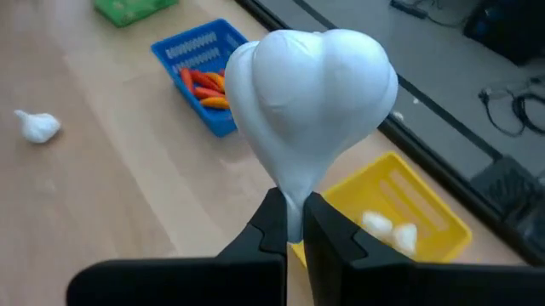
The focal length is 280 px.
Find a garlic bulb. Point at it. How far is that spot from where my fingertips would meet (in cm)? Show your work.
Where the fingertips would meet: at (300, 201), depth ≈ 10.9 cm
Garlic bulb: at (311, 94), depth ≈ 9.2 cm
Ahead = object depth − fingertip depth = 9.2 − 10.9 = -1.7 cm
Right of the fingertips ≈ 0.2 cm
Down from the fingertips ≈ -3.8 cm
Total distance = √(ahead² + right² + down²) = √((-1.7)² + 0.2² + (-3.8)²) = 4.2 cm
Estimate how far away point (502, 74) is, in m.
1.753
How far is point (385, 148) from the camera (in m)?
0.372
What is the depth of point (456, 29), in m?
1.963
